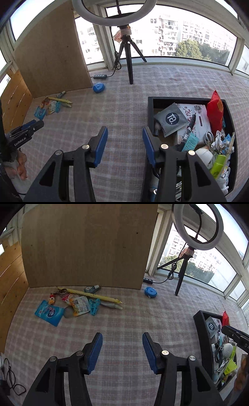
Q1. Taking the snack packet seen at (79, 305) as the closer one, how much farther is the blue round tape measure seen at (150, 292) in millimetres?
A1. The blue round tape measure seen at (150, 292) sits 81mm further back.

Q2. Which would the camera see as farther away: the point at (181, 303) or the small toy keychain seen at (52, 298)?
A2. The point at (181, 303).

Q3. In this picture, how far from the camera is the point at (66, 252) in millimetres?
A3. It's roughly 257mm from the lens.

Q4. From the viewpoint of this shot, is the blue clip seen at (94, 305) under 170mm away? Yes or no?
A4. no

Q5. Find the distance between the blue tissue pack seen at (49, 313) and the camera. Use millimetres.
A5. The camera is 279mm from the blue tissue pack seen at (49, 313).

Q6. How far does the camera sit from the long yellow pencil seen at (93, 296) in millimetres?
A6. Around 325mm.

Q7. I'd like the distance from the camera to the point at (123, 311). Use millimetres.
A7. Roughly 335mm from the viewpoint.

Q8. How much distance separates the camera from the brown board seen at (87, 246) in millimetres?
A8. It's 250mm away.

